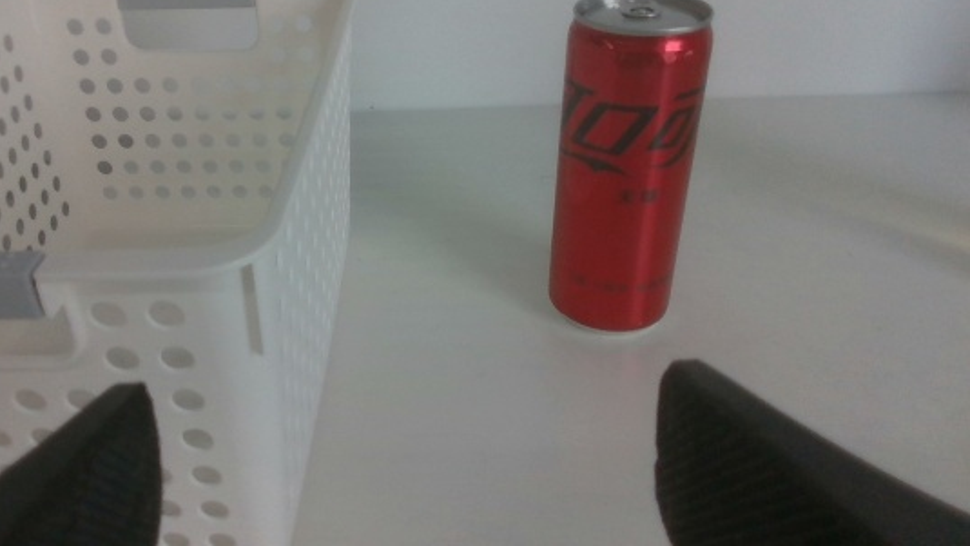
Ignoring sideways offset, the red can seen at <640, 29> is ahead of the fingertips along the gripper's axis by 20.0 centimetres.
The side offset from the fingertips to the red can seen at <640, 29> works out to 8.7 centimetres right.
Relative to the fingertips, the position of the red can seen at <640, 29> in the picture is higher.
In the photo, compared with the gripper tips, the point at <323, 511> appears lower.
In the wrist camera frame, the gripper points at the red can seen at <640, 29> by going up.
